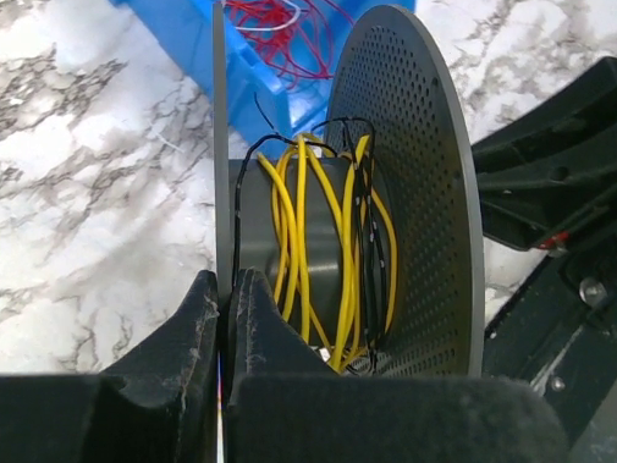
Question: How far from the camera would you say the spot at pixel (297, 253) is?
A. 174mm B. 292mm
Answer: A. 174mm

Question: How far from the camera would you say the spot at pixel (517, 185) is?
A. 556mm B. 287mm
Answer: B. 287mm

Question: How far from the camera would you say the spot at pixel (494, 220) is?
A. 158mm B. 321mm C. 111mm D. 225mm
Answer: B. 321mm

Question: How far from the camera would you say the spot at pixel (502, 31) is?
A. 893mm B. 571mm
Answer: B. 571mm

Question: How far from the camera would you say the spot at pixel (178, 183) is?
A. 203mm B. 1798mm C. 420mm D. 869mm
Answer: C. 420mm

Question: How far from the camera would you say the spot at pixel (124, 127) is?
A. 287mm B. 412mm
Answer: B. 412mm

